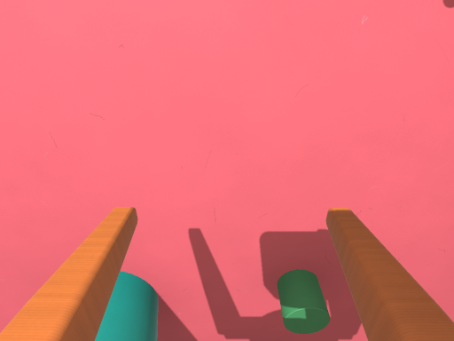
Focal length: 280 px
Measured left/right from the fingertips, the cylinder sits 4.4 cm right.
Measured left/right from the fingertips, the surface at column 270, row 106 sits 1.8 cm right.
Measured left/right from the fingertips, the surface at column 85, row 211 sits 8.5 cm left.
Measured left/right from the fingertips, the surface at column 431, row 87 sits 9.0 cm right.
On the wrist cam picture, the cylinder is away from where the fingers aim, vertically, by 9.2 cm down.
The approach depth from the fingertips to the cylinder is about 2.8 cm.
